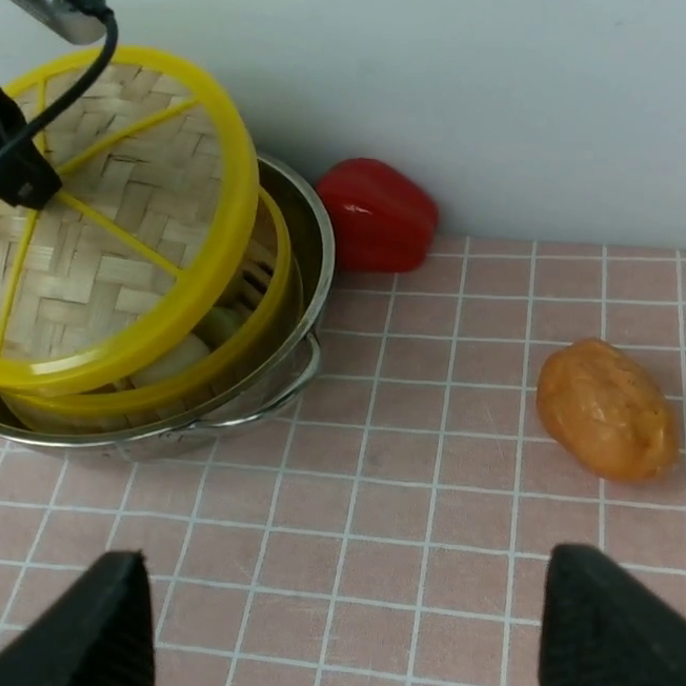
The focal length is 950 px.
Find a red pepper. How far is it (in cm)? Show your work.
Location: (381, 208)
Edges: (365, 159), (396, 272)
Span in pixels = √((396 - 365)² + (272 - 159)²) = 117 px
True span ≈ 8.2 cm
Distance = focal length · true span / span in pixels = 950 · 8.2 / 117 = 66.6 cm
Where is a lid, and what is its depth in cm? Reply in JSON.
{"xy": [63, 290], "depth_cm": 52.5}
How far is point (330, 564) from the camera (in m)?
0.56
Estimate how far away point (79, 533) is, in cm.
59.9
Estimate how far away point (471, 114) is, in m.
0.63
